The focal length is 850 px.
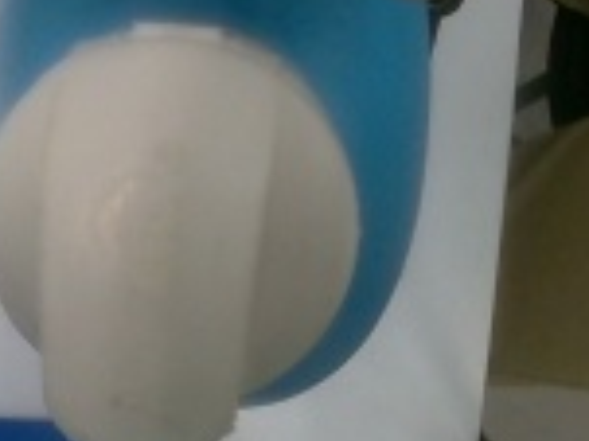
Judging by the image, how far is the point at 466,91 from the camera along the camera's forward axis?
13.96 inches

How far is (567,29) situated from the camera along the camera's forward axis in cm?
55.6

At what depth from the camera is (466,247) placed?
1.223ft

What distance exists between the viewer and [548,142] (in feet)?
1.757

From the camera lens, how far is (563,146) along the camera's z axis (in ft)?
1.729

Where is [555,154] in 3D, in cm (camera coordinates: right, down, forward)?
(15.3, -4.1, 52.6)

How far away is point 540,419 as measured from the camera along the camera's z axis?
3.762 feet

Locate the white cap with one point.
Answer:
(165, 243)

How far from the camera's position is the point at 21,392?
380mm

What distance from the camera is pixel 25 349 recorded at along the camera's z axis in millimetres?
374

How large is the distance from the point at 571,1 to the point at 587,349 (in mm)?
204

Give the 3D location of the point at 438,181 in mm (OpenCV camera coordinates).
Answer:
(59, -17, 364)
